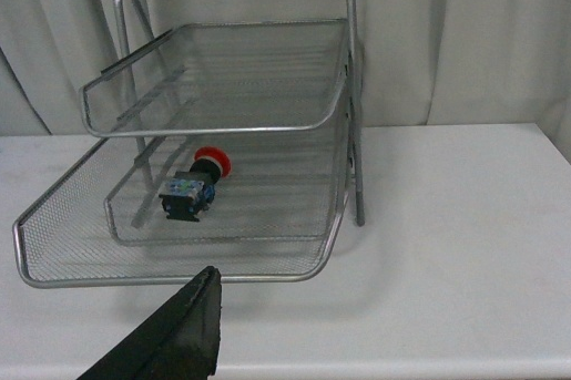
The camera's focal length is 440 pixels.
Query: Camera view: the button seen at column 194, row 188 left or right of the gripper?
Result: left
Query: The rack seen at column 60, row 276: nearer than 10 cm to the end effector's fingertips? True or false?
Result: false
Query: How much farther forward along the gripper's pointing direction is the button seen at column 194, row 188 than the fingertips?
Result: Approx. 256 mm.
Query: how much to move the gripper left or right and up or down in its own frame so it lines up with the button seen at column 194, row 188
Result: Left: 147 mm; down: 143 mm.
